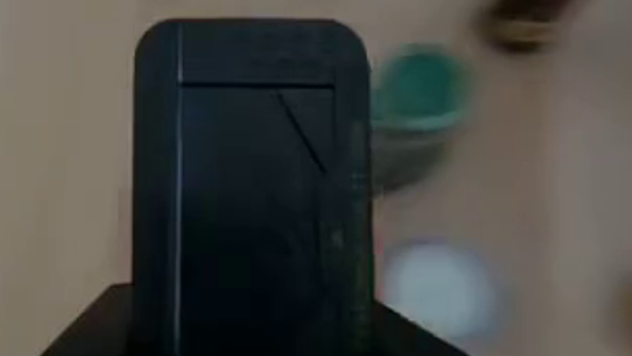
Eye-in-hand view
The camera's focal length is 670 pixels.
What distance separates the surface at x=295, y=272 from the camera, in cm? 8.1
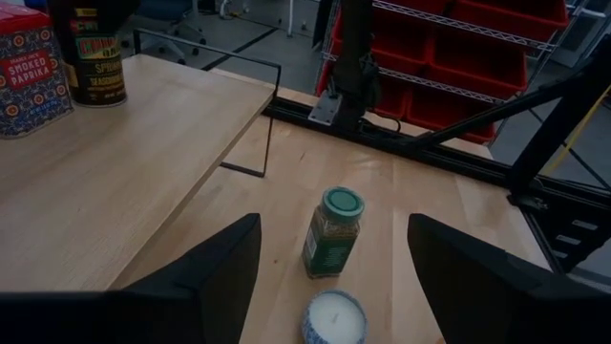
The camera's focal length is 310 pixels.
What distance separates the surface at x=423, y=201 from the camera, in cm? 53.9
